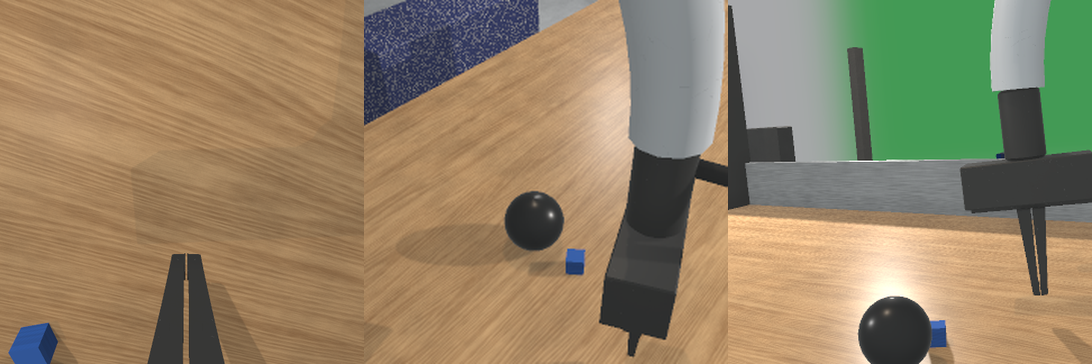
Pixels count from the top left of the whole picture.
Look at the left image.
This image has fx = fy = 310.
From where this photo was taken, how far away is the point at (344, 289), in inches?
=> 8.7in.
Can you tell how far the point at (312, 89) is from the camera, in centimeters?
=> 16.2cm.
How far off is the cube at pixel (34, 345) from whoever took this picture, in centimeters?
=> 20.4cm.
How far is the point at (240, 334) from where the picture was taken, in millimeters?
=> 234mm.
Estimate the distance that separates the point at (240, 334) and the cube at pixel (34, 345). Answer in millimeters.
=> 142mm.
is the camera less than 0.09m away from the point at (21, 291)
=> No.
